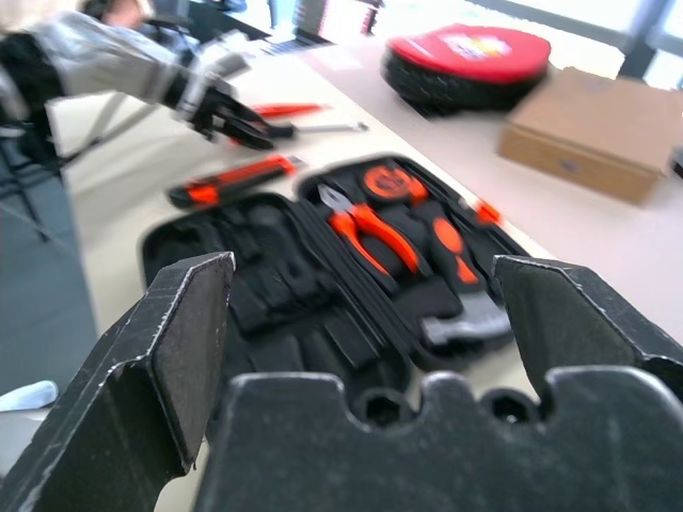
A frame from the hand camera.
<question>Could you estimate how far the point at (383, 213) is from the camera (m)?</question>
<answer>0.399</answer>
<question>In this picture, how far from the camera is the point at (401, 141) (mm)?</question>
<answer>538</answer>
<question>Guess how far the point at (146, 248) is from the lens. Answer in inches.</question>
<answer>14.1</answer>
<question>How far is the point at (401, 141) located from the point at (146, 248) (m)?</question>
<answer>0.334</answer>
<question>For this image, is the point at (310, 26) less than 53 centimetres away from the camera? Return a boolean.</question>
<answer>false</answer>
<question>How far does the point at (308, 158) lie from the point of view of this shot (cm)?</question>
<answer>50.8</answer>
